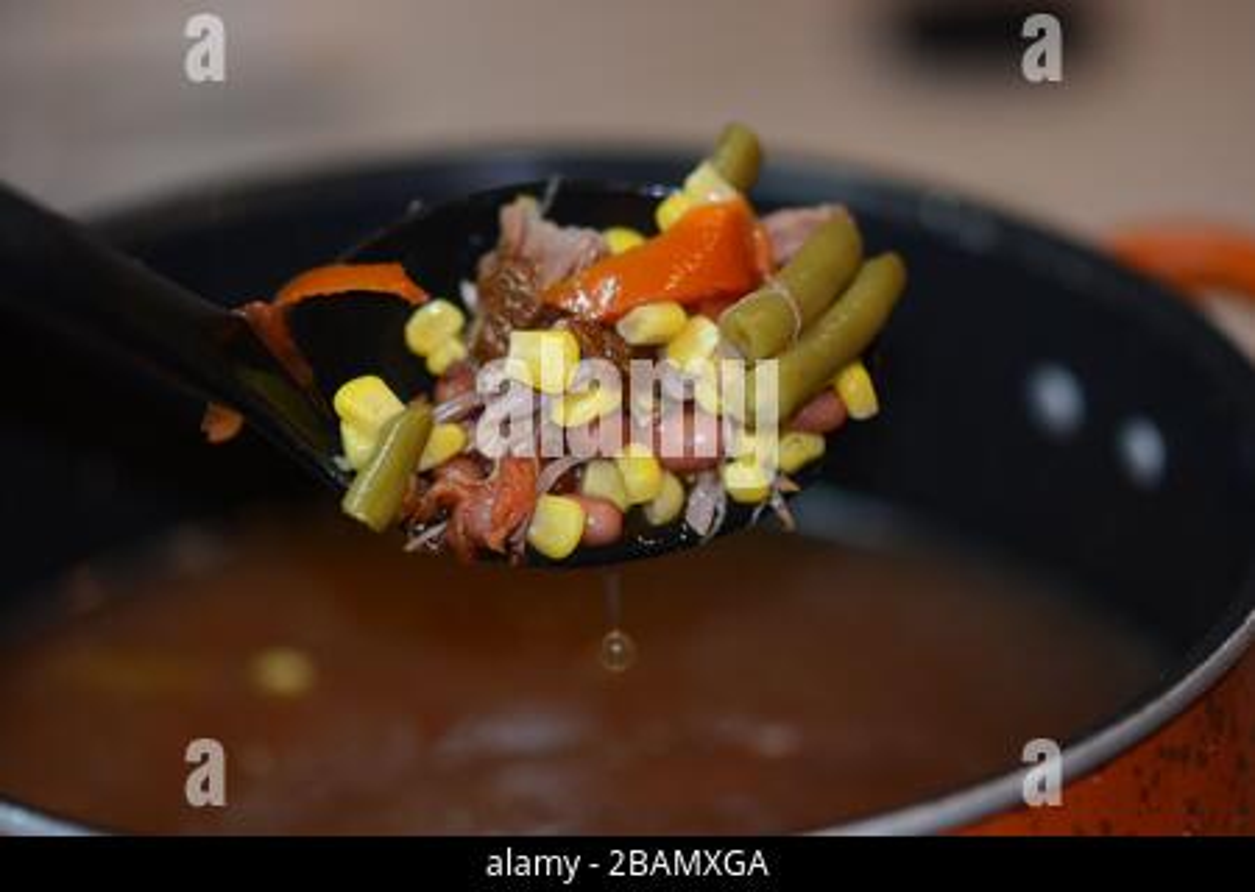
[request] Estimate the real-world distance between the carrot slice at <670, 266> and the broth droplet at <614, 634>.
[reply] Around 3.1 inches, point to point.
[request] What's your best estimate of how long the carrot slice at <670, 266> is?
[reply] My estimate is 1.3 inches.
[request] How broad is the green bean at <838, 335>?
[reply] The green bean at <838, 335>: about 0.3 inches.
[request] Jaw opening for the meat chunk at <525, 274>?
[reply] The meat chunk at <525, 274>: about 0.8 inches.
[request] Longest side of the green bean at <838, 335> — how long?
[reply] Estimated 1.3 inches.
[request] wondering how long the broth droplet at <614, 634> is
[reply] Around 0.7 inches long.
